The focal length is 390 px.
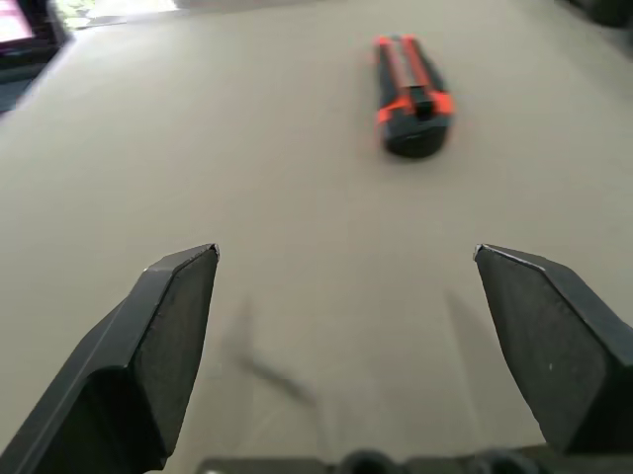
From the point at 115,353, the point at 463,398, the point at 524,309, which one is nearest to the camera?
the point at 115,353

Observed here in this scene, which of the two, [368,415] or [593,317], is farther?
[368,415]

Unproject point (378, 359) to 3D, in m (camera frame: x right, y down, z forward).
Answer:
(0.019, 0.037, 0.117)

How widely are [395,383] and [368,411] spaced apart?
1.1cm

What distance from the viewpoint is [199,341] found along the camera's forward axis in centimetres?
8.7

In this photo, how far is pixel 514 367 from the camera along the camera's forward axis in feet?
0.276

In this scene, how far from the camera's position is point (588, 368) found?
63 millimetres

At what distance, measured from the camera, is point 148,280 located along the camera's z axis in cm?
7.2

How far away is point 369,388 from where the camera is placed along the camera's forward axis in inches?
4.41

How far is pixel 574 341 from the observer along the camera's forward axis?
0.218 feet

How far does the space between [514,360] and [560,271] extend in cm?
2.3

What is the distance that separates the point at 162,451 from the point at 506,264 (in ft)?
0.267

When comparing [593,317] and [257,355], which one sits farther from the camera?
[257,355]

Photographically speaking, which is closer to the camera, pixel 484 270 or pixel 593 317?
pixel 593 317

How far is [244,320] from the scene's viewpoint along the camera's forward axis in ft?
0.421

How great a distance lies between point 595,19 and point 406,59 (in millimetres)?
170

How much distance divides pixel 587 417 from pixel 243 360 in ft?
0.292

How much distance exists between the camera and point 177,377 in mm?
72

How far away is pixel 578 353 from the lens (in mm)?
65

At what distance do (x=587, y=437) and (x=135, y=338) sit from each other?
0.076 meters

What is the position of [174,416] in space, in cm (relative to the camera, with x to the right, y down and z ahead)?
(-2.6, 3.2, 7.0)

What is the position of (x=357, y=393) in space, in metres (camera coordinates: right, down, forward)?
(0.012, 0.045, 0.112)

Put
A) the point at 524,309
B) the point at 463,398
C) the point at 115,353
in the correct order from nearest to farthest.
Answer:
the point at 115,353, the point at 524,309, the point at 463,398
